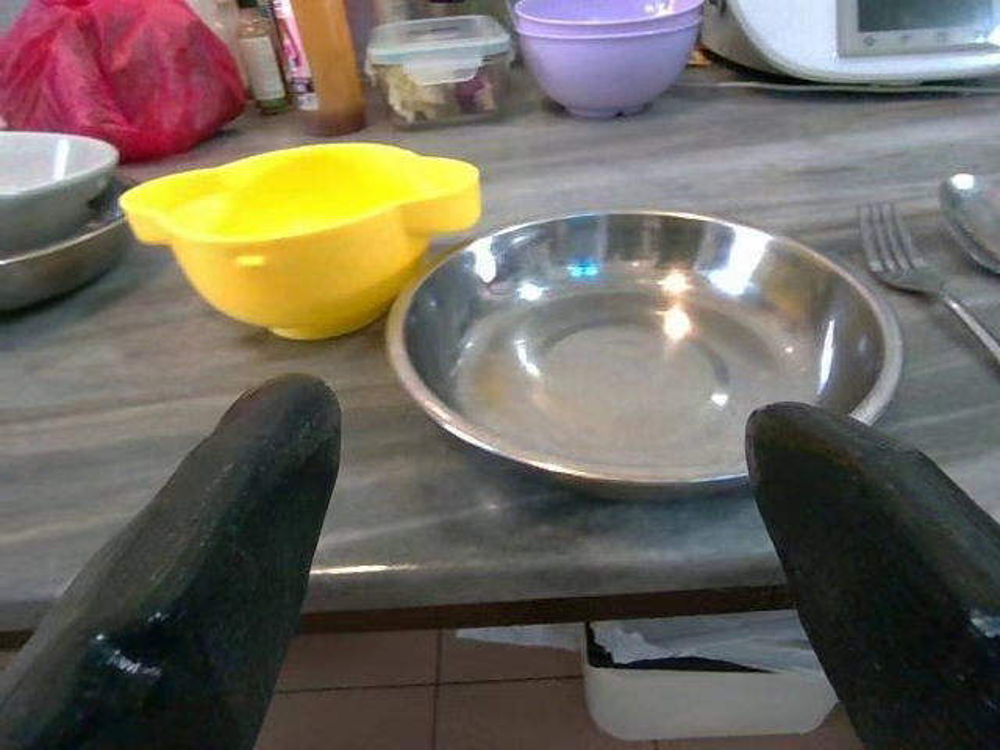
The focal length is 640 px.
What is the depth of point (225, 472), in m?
0.070
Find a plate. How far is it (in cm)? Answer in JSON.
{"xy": [642, 344], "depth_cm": 24.7}
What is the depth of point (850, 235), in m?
0.313
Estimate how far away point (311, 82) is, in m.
0.497
